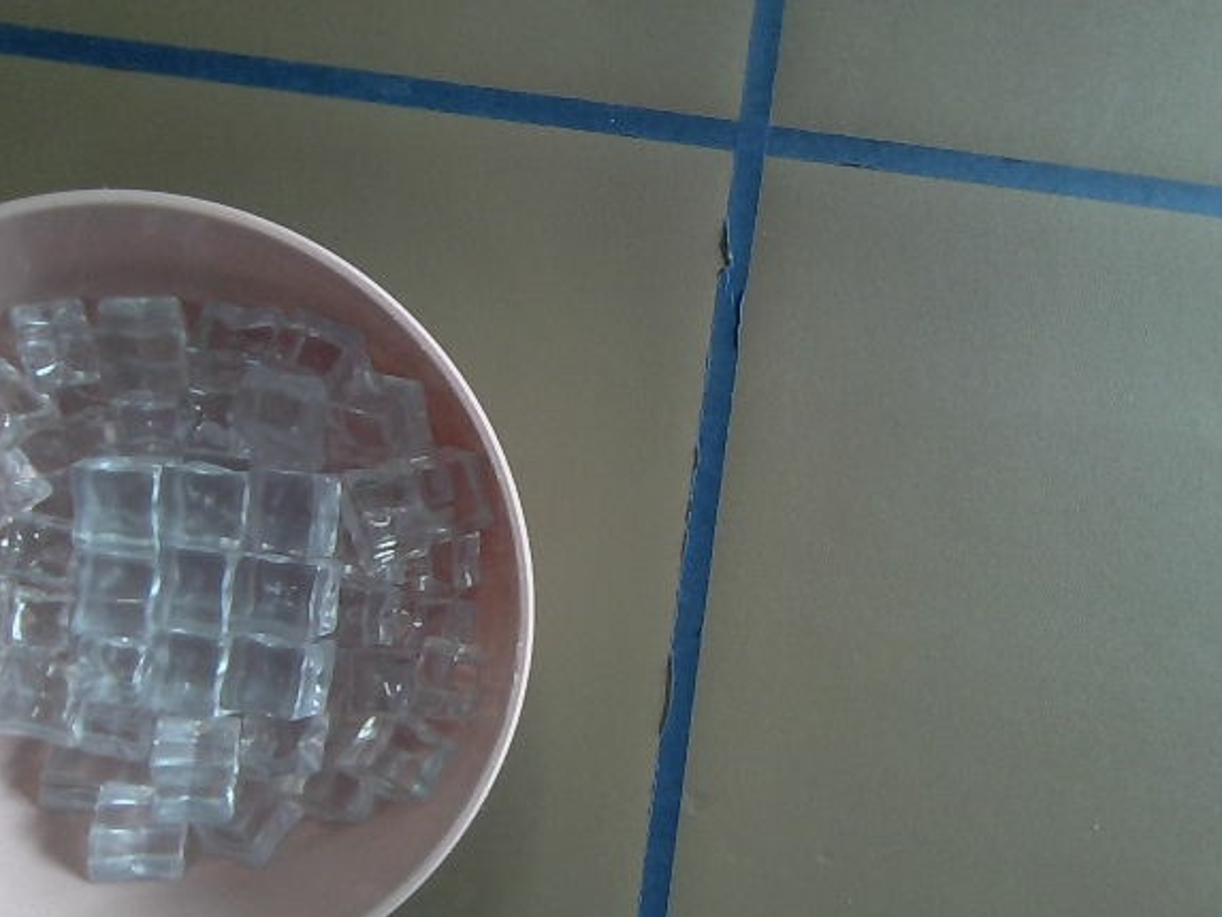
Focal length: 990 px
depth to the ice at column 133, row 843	28.5 cm.
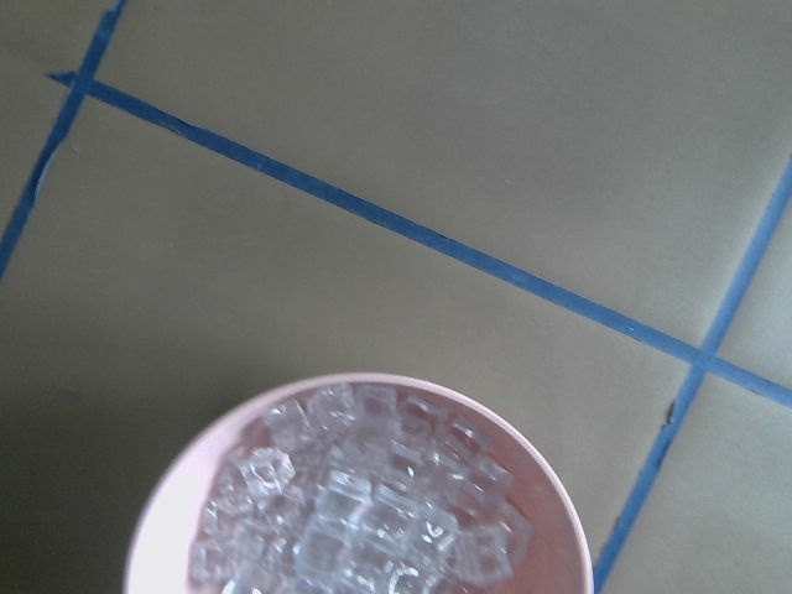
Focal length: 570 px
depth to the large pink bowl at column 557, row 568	27.1 cm.
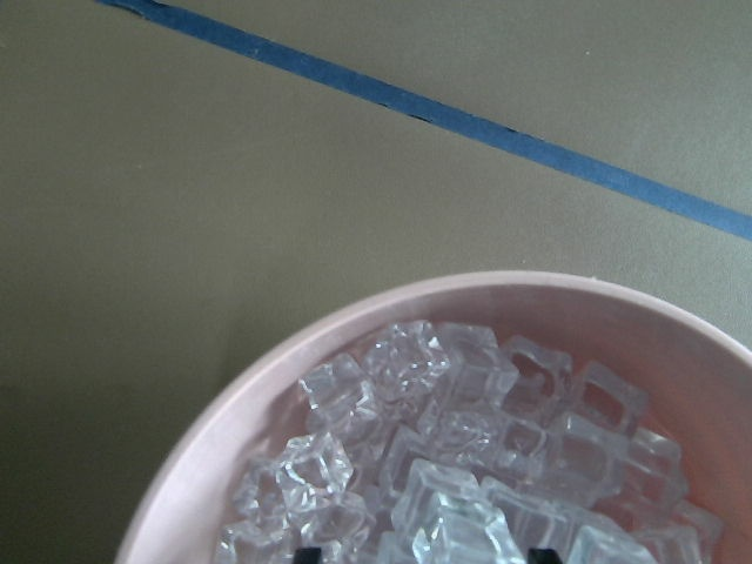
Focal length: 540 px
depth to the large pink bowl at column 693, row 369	15.6 cm.
